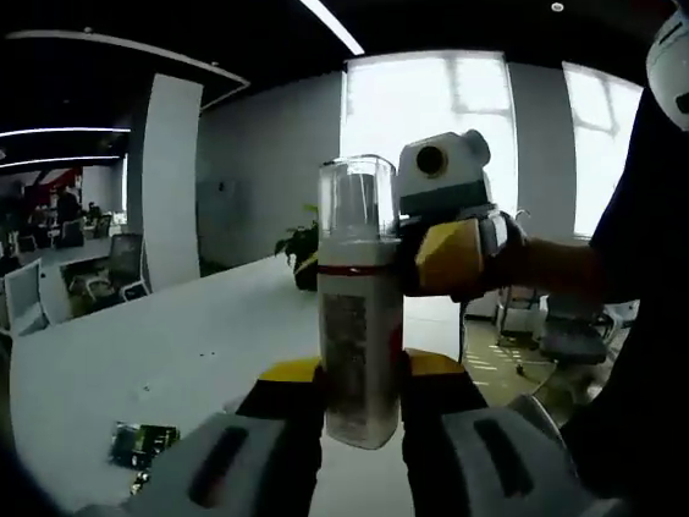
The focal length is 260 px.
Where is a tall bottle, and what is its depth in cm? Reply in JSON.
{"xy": [359, 290], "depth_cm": 8.7}
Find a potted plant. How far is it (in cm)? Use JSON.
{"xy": [302, 241], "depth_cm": 107.7}
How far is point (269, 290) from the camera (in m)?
1.051
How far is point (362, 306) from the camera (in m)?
0.086
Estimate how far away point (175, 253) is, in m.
2.471
